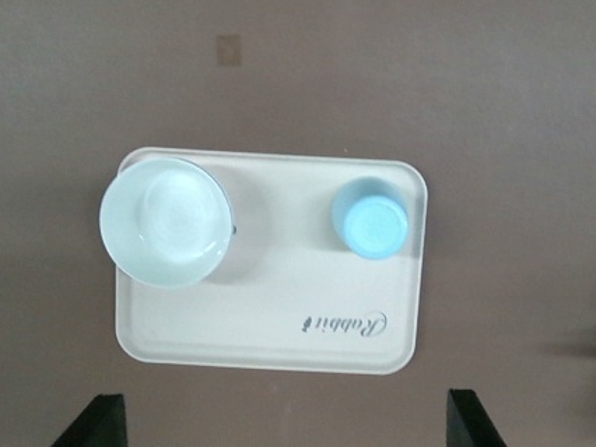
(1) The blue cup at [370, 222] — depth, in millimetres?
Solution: 454 mm
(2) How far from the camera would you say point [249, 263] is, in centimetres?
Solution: 55.7 cm
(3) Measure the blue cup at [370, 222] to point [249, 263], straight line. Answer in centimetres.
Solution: 15.5 cm
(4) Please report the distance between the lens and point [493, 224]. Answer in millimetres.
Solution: 540 mm
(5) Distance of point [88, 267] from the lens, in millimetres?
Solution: 566 mm
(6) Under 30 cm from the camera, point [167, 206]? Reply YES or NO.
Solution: NO
